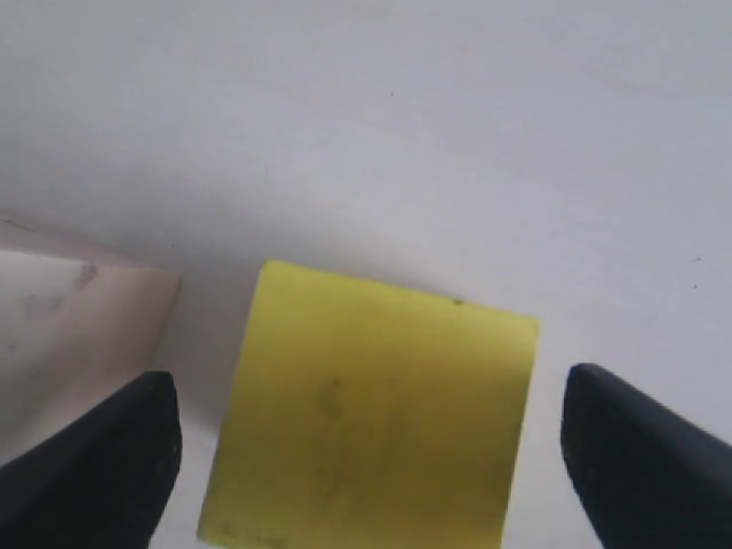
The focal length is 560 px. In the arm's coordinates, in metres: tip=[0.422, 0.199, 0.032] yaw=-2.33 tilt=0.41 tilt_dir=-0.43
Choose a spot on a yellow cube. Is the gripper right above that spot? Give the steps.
Yellow cube: at (372, 428)
Where the gripper would land: (371, 411)
Error right in the image ≈ 0.001 m
Error up in the image ≈ -0.001 m
Image right, in the arm's axes = (cos(yaw), sin(yaw)) = (cos(-2.33), sin(-2.33)) = (-0.688, -0.725)
Image up, in the arm's axes = (-sin(yaw), cos(yaw)) = (0.725, -0.688)
Move = error right × image right + error up × image up = 0.001 × (-0.688, -0.725) + (-0.001) × (0.725, -0.688) = (-0.001, 0.000) m
New position = tip + move = (0.422, 0.199) + (-0.001, 0.000) = (0.421, 0.199) m
Distance to move = √((-0.001)² + 0.000²) = 0.001 m
Lined up (within 0.02 m)? 0.001 < 0.02, so yes
